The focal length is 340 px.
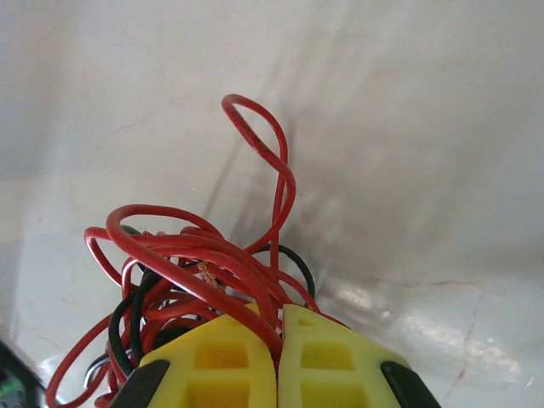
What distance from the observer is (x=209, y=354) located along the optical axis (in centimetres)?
7.2

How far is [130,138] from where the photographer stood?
0.193 m

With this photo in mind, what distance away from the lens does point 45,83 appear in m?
0.231

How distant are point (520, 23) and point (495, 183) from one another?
47 mm

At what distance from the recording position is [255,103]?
0.471 ft

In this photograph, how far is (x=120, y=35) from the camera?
0.604 ft

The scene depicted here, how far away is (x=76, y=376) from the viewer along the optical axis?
27.4 centimetres

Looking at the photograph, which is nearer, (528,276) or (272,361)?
(272,361)

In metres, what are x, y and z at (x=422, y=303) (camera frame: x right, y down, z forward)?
(0.056, 0.037, 0.122)

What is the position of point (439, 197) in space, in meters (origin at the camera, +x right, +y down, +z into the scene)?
(0.058, -0.002, 0.114)

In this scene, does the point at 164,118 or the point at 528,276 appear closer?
the point at 528,276

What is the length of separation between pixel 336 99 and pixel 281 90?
0.96 inches

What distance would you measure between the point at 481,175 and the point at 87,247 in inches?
9.43

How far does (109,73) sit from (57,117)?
0.220 feet

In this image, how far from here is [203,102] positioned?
0.161 meters

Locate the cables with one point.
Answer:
[195,263]

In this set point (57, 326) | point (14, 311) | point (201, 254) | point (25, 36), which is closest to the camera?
point (201, 254)

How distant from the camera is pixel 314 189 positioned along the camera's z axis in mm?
138
